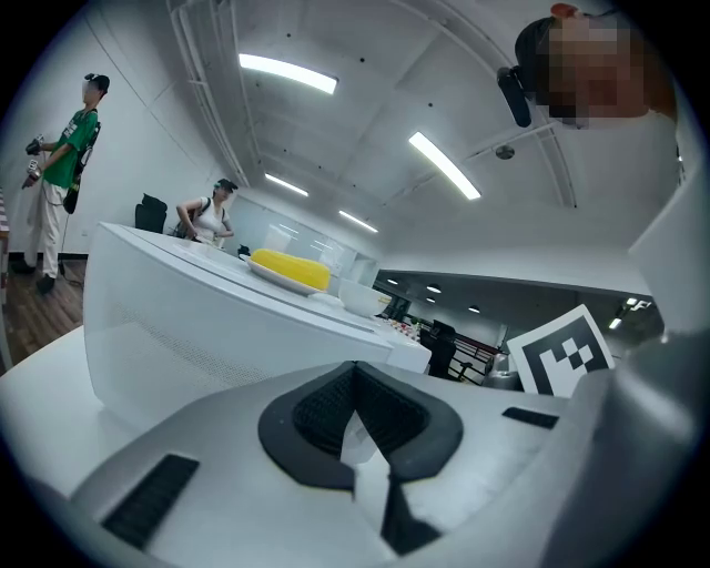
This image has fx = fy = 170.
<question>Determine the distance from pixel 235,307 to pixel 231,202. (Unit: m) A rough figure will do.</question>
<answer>Somewhere around 6.11 m.</answer>
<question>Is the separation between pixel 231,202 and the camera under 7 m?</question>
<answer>yep</answer>
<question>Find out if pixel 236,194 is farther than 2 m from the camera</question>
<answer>yep</answer>
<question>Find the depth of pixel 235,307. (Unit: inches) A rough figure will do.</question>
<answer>Maybe 5 in.</answer>
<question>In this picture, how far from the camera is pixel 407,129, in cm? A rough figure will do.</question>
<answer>Roughly 206 cm.</answer>
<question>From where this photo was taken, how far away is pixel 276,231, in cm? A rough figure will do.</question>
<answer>Close to 475 cm.</answer>
